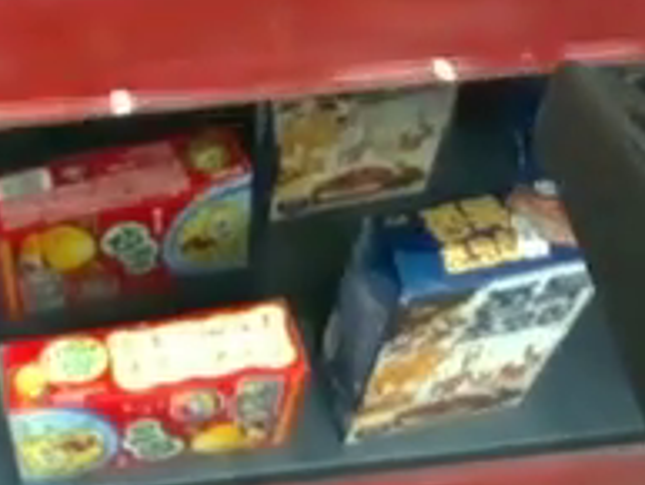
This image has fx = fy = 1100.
Camera-to-point column 636, row 319 range? Round it.
Roughly 12 centimetres.
Camera-to-red edge strip seen at column 302, row 8 range? Round it.
Roughly 30 centimetres.
Camera-to-point column 509, row 55 range? Round it.
Roughly 33 centimetres.
Camera-to-point column 38, row 406 range? Round it.
Roughly 57 centimetres.
Camera-to-point column 232, row 85 range? Round it.
Roughly 31 centimetres.
